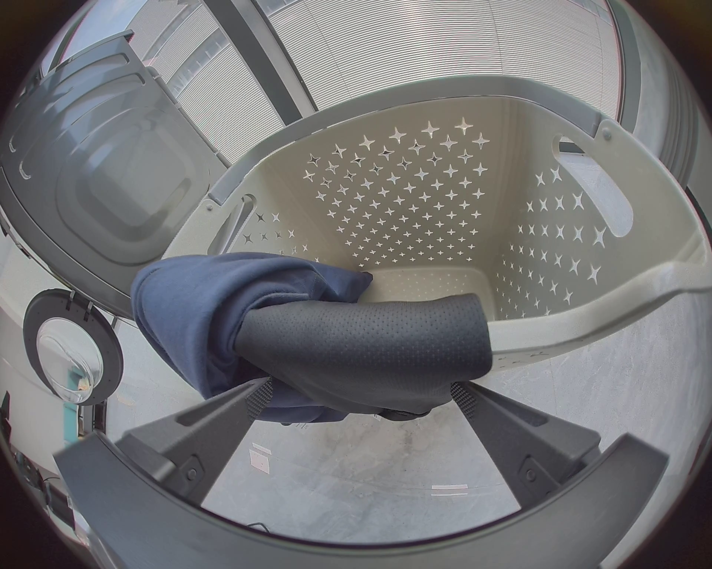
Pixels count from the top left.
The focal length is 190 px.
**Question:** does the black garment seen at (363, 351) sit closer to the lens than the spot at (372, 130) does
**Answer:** yes

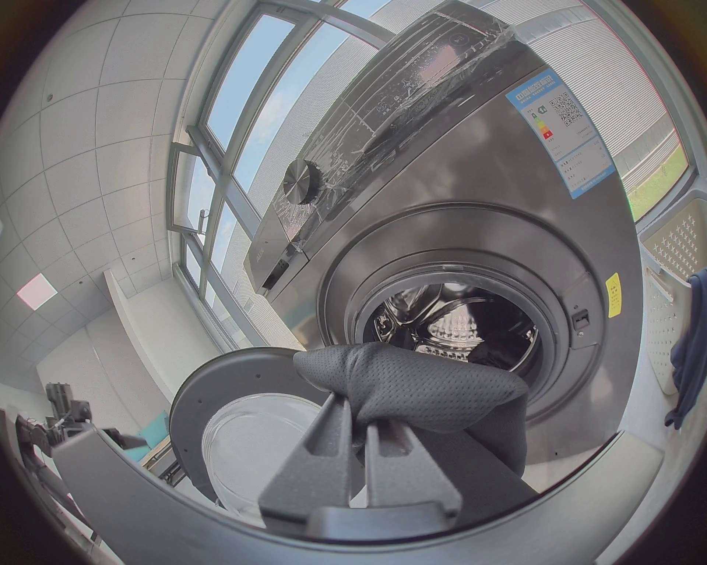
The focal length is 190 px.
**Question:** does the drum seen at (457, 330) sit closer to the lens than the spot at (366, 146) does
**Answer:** no

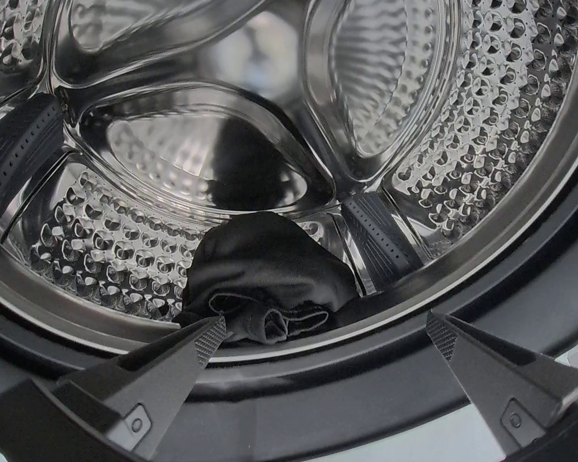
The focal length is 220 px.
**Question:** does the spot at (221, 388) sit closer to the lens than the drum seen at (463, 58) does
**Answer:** yes

